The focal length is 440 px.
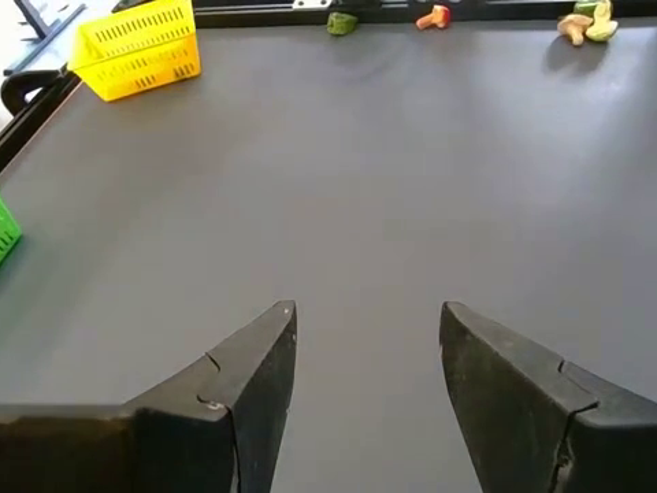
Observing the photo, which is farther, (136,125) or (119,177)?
(136,125)

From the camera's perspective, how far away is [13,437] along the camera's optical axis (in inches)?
1.34

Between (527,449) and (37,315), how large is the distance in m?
0.418

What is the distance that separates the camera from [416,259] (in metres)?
0.349

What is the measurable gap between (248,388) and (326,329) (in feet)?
0.855

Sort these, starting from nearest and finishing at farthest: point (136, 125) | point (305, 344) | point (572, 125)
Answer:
point (305, 344) < point (572, 125) < point (136, 125)

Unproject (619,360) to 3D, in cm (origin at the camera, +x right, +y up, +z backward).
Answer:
(18.5, -7.3, -28.2)

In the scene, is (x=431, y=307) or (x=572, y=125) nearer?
(x=431, y=307)

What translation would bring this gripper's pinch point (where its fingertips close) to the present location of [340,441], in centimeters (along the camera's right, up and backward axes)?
(-0.1, -10.3, -16.8)

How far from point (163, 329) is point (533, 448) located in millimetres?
326

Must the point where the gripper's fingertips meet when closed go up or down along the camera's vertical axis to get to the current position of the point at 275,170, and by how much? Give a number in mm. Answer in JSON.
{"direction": "up", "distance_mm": 94}

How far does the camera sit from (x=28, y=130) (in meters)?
0.545

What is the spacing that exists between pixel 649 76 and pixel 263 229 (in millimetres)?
403

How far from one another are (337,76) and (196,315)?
0.322 m

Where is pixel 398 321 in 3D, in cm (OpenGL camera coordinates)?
(5.0, -5.4, -32.0)

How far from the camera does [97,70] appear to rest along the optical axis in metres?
0.520

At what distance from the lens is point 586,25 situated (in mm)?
470

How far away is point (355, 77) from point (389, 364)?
0.341 m

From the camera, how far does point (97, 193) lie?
1.500 feet

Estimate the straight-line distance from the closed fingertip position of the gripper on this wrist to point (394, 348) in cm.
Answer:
20.9

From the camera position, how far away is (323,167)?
0.426 metres

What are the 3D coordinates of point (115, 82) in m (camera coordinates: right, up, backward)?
(-0.259, 0.199, -0.533)

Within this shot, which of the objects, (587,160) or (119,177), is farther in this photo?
(119,177)

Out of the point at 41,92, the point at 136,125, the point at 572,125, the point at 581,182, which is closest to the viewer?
the point at 581,182

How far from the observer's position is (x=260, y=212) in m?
0.403

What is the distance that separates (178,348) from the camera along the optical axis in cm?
33.4

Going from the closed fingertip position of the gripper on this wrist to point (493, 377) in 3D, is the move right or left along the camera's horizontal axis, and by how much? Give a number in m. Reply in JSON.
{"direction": "right", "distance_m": 0.020}
